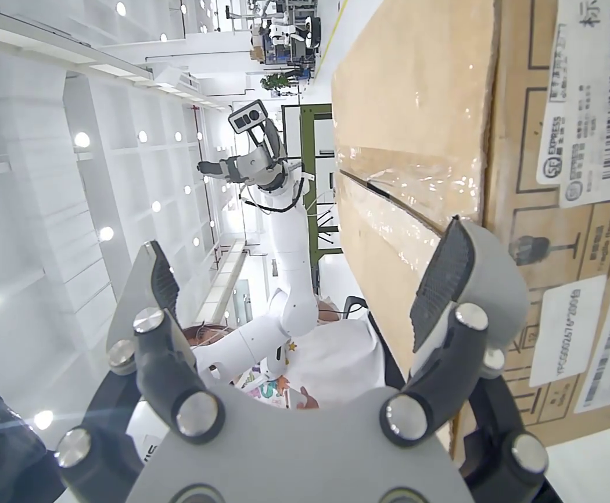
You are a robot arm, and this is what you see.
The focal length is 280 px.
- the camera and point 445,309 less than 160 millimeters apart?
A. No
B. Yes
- B
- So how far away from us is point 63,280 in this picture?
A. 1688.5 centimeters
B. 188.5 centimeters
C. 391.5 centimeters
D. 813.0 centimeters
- C
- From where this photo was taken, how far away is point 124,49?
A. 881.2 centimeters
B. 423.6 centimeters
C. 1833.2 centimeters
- B
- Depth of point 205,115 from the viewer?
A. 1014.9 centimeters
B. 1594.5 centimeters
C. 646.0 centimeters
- C
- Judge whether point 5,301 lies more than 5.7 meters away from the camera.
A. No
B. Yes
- A
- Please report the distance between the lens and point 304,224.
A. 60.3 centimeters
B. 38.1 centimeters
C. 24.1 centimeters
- A
